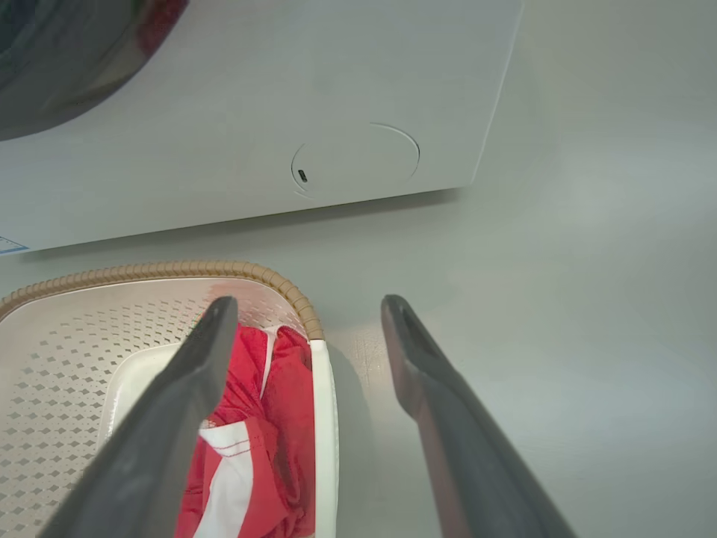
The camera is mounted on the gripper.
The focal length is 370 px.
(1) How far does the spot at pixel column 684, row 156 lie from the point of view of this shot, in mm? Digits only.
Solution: 358
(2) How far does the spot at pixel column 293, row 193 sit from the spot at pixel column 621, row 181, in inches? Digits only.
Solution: 11.7
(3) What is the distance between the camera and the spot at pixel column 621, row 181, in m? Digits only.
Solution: 0.358
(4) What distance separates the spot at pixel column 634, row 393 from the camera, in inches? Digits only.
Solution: 11.1
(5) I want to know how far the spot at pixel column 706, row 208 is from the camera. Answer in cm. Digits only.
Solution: 33.4
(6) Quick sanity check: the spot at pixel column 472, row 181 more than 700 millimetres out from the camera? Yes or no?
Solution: No.
